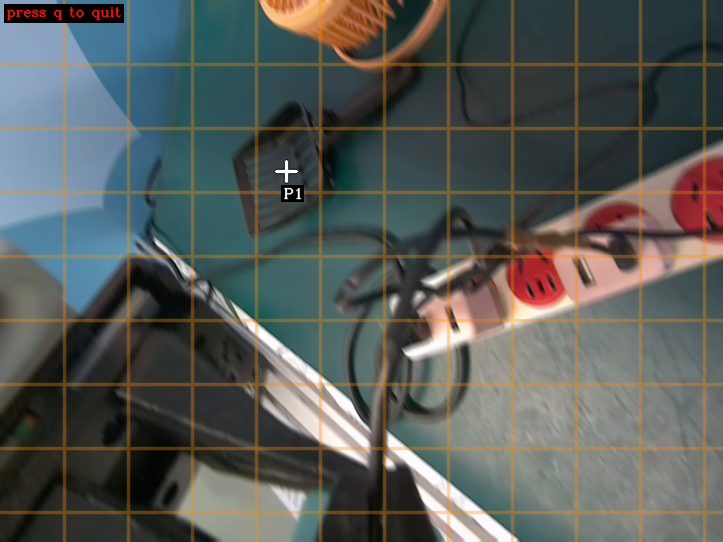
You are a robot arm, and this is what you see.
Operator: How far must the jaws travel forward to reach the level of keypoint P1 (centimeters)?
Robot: 36.3
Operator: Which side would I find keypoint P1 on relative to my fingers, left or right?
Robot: left
